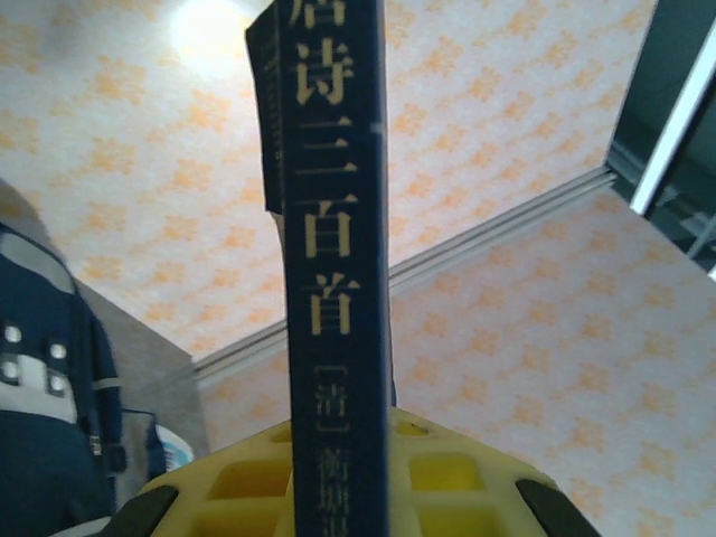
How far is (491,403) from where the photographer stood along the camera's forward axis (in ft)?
2.472

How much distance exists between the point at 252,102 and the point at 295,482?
0.539 metres

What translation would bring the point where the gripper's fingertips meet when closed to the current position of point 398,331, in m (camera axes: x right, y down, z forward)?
(0.089, 0.086, 0.766)

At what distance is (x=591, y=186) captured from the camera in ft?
2.919

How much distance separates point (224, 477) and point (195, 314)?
2.532ft

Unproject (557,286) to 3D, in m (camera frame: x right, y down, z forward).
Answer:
(0.387, 0.033, 0.827)

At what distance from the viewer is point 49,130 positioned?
18.28 inches

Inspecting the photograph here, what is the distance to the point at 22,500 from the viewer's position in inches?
12.93

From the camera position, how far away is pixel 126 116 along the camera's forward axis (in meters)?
0.485

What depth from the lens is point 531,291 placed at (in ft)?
2.742

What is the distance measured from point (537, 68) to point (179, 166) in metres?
0.530

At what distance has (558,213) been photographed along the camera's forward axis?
905 mm

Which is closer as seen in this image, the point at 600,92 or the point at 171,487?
the point at 171,487

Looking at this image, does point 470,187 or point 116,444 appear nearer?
point 116,444

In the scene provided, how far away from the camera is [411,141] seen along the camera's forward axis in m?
0.665

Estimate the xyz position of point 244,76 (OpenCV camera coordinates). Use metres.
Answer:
(-0.124, -0.221, 0.500)

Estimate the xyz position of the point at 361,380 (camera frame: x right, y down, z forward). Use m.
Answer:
(0.001, 0.013, 0.052)

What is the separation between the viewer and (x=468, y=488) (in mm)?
71

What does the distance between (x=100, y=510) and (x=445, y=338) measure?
0.603 meters

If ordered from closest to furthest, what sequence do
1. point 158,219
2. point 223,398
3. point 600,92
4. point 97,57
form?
point 97,57 < point 158,219 < point 600,92 < point 223,398

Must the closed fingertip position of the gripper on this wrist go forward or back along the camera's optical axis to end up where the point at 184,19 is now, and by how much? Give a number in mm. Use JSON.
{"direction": "forward", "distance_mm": 341}

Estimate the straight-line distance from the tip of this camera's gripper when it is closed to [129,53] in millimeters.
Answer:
484

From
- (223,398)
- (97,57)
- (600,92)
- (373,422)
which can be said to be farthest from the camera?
(223,398)

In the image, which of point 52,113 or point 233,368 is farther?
point 233,368

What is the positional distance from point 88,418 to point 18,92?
333 mm

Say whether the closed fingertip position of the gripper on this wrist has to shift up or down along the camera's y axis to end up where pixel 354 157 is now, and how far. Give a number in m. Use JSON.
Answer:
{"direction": "up", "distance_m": 0.047}

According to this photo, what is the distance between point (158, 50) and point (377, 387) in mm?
504
